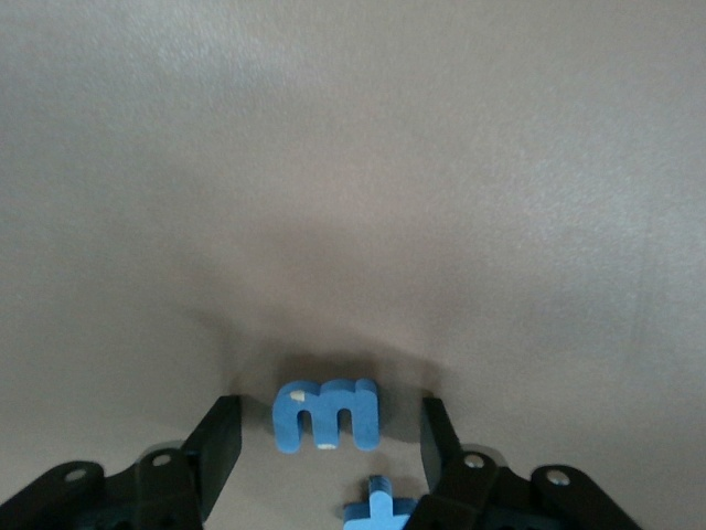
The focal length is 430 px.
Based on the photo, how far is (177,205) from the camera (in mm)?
135

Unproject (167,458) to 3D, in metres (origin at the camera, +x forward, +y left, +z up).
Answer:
(0.112, 0.050, -0.050)

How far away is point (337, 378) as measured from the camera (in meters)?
0.149

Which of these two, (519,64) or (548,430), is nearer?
(519,64)

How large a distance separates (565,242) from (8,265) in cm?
18.2

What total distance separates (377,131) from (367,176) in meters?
0.013

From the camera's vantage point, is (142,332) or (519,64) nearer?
(519,64)

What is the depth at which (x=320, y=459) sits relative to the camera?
15.7cm

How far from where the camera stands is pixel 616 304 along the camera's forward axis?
0.464 feet

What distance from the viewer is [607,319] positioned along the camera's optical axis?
0.143 metres

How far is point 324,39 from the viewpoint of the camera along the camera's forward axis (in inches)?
4.84

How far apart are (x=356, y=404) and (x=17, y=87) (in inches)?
5.63

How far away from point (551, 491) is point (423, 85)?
4.42 inches

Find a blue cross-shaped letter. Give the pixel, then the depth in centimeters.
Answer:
[381,512], 15.4 centimeters

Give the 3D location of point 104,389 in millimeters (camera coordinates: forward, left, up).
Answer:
(151, 90, -42)

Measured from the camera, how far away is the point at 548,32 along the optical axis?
0.122 metres

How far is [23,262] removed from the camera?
14.0 centimetres
